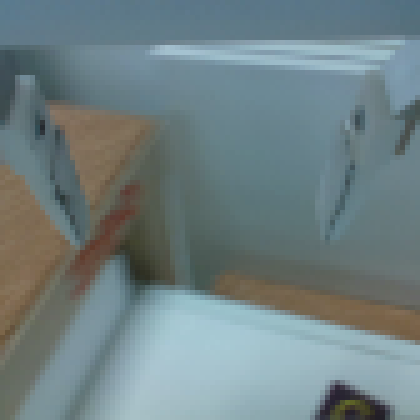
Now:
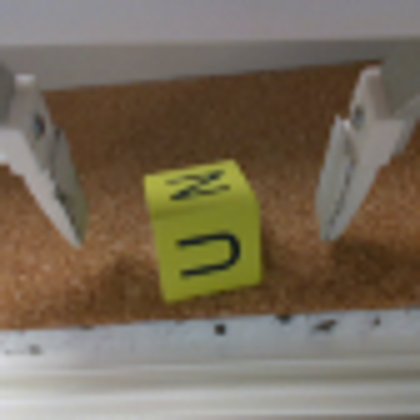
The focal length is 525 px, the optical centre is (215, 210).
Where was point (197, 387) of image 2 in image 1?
out of view
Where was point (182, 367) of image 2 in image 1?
out of view
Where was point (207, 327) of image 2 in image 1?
out of view
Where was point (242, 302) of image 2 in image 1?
out of view
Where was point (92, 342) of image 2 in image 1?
out of view
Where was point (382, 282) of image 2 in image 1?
out of view
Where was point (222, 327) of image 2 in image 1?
out of view
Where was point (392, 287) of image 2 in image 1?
out of view
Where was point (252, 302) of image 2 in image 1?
out of view
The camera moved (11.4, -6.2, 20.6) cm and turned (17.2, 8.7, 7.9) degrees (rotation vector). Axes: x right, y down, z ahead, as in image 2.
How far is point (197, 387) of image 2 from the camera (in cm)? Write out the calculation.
Same point in image 1: out of view, so can't triangulate
Estimated depth ≈ 16.3 cm
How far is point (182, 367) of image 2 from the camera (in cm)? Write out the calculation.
Same point in image 1: out of view, so can't triangulate
Estimated depth ≈ 17.1 cm
